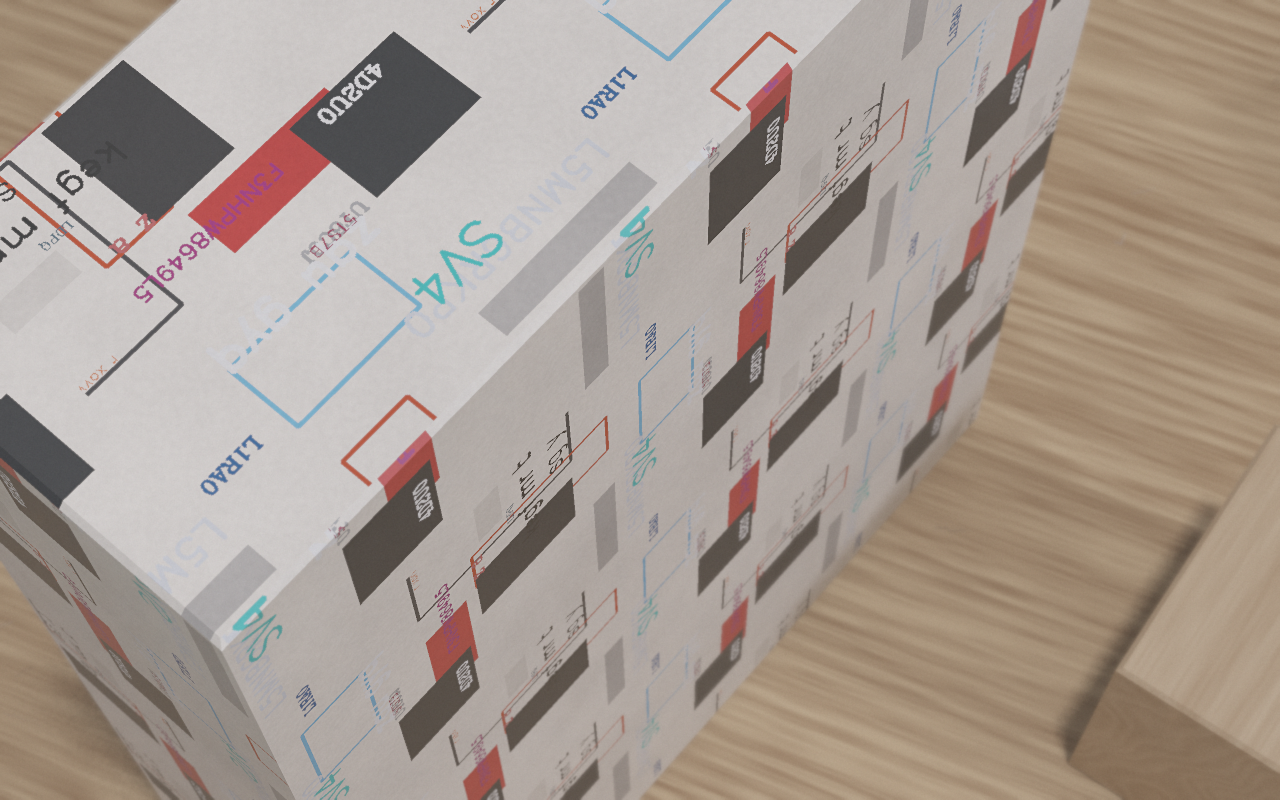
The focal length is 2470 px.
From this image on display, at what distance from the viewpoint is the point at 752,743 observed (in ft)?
1.513

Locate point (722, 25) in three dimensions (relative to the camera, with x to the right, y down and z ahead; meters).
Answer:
(0.009, -0.042, 0.274)

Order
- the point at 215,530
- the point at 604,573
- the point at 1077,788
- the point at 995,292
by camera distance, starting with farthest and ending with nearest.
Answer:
1. the point at 1077,788
2. the point at 995,292
3. the point at 604,573
4. the point at 215,530

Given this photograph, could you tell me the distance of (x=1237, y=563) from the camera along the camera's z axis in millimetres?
417

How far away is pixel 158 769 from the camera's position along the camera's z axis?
0.392m

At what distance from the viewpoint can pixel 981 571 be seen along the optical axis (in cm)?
47.5

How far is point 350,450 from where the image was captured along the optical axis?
0.253 m

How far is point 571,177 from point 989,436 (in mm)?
236

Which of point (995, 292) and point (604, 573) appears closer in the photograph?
point (604, 573)

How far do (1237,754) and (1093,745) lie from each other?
0.133 feet

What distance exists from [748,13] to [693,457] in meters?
0.082

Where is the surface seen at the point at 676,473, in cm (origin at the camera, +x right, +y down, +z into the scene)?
(0.5, 1.0, 33.7)

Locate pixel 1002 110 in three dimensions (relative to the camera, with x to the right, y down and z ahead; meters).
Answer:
(0.052, -0.042, 0.356)

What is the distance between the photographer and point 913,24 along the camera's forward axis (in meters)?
0.297

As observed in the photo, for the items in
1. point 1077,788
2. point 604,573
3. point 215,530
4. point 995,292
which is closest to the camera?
point 215,530

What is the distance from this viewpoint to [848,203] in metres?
0.323

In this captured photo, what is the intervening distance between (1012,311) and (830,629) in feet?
0.257

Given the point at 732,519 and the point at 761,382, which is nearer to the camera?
the point at 761,382

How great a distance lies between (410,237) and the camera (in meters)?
0.263

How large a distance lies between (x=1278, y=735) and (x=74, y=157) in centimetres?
22.9

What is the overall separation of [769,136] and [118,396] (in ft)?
0.258

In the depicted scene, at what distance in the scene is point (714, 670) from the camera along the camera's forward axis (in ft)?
1.438

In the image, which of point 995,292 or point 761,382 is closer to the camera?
point 761,382
